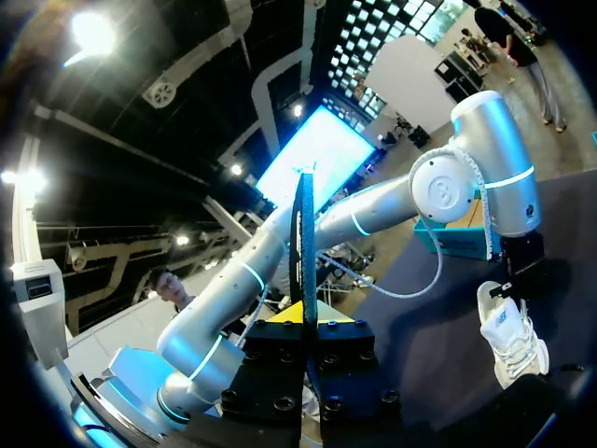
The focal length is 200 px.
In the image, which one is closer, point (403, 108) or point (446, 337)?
point (446, 337)

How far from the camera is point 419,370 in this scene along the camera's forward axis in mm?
369

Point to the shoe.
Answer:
[508,341]

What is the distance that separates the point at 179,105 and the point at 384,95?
5.62m

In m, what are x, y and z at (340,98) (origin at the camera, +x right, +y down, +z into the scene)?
(1.034, -4.614, 5.764)

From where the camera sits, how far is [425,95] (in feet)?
12.29

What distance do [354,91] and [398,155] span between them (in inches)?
104.28

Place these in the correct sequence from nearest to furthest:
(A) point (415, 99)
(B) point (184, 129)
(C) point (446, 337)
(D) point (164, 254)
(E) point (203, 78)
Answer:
(C) point (446, 337) → (E) point (203, 78) → (B) point (184, 129) → (A) point (415, 99) → (D) point (164, 254)

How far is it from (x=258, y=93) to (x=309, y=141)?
4429 millimetres

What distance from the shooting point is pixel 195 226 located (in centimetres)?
608.4

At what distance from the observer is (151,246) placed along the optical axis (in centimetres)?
478.3

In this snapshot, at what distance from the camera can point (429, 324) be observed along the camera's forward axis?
469 mm

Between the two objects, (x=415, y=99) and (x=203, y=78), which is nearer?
(x=203, y=78)

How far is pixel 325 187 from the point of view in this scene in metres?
1.76

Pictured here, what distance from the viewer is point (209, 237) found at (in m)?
6.54

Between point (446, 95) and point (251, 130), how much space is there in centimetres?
580.1

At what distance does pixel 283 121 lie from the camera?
6.04 metres

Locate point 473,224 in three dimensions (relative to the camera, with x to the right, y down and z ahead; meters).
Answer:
(0.613, -0.019, 0.559)
